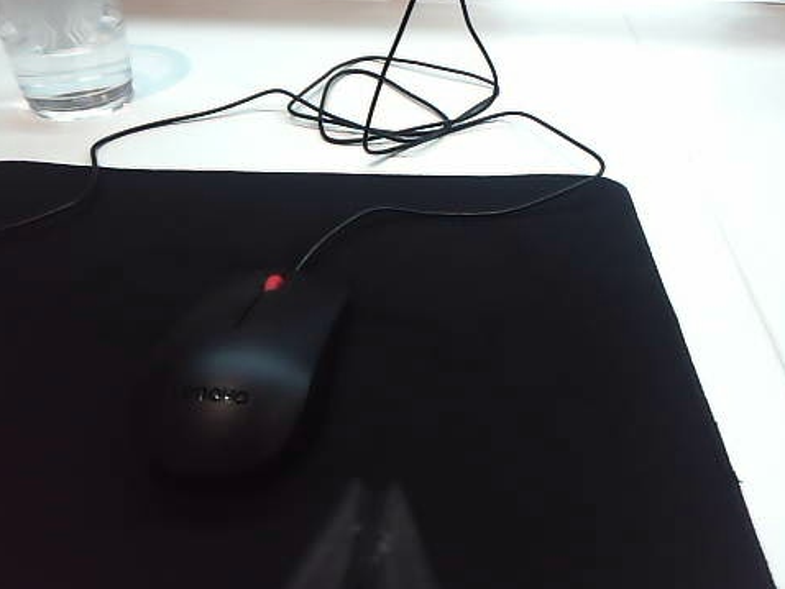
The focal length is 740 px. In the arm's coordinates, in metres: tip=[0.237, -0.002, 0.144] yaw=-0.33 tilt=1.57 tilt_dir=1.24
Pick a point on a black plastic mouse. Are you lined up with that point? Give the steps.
Black plastic mouse: pixel (240, 373)
Going straight down, the gripper lands: below the picture
Gap right in the picture ~ -0.060 m
Gap up in the picture ~ 0.124 m
Picture right, in the arm's axes = (cos(yaw), sin(yaw)) = (cos(-0.33), sin(-0.33)) = (0.946, -0.324)
Picture up, in the arm's axes = (-sin(yaw), cos(yaw)) = (0.324, 0.946)
Move = gap right * picture right + gap up * picture up = -0.060 * (0.946, -0.324) + 0.124 * (0.324, 0.946) = (-0.017, 0.137) m
Goal = tip + move = (0.237, -0.002) + (-0.017, 0.137) = (0.220, 0.135) m
Length of the move = sqrt((-0.017)**2 + 0.137**2) = 0.138 m
Lined up (within 0.02 m)? 0.138 >= 0.02, so no
